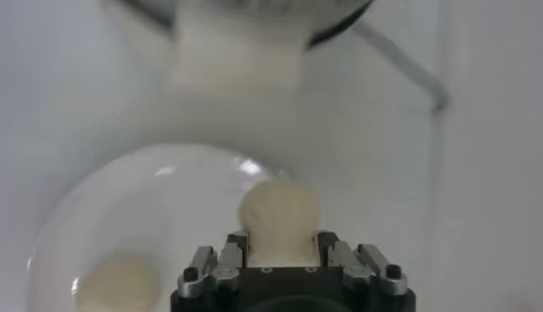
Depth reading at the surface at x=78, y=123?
Approximately 29.0 cm.
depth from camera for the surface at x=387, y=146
It's 36.3 cm away.
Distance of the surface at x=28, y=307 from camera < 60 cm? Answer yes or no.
yes
